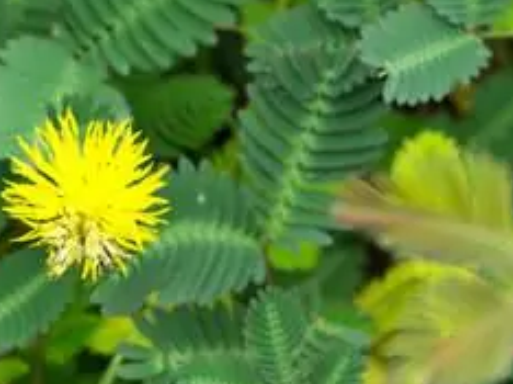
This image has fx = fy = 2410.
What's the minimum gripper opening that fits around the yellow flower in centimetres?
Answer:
2.6 centimeters
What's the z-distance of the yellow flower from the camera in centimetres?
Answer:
38.2 centimeters
